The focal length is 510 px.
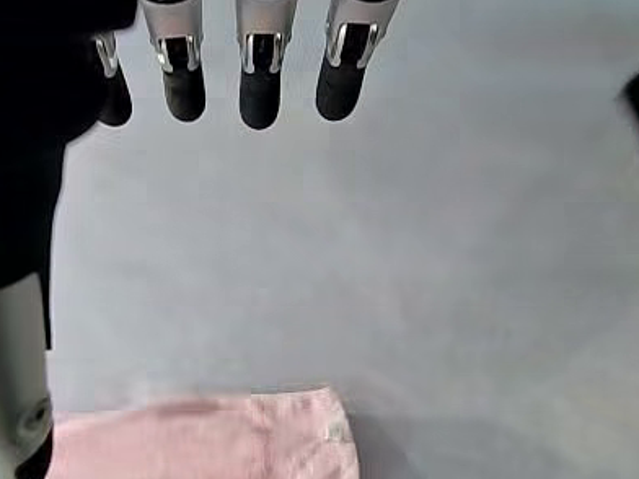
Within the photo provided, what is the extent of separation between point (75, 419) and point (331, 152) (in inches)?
22.25

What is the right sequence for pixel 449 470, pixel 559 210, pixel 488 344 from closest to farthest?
pixel 449 470, pixel 488 344, pixel 559 210

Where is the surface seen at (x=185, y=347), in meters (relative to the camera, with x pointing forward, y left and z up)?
(0.657, 0.178, -0.144)

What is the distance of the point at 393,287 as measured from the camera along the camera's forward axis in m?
0.75

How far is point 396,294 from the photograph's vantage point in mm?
748

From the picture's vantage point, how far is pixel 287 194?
2.691 ft

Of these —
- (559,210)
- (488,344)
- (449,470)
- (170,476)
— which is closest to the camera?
(170,476)

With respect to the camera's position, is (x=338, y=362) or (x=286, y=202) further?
(x=286, y=202)

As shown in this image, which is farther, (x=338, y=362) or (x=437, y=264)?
(x=437, y=264)

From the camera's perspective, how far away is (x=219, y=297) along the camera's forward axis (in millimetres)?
707

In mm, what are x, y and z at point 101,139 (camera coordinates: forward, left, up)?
(835, 361, 169)

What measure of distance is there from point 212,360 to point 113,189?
329mm

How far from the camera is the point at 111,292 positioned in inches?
27.03

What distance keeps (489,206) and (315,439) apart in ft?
1.55

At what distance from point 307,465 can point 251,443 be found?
0.07 m

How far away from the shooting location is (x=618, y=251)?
84.3cm

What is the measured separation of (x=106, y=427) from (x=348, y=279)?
1.266 feet

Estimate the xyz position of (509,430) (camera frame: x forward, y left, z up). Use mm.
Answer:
(662, -231, -238)

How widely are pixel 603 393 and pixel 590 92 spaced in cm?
50.5

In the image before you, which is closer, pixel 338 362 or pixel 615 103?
pixel 338 362

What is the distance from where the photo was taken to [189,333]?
0.67 metres

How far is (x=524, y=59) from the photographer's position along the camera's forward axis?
0.89m

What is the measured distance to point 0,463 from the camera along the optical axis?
79 mm
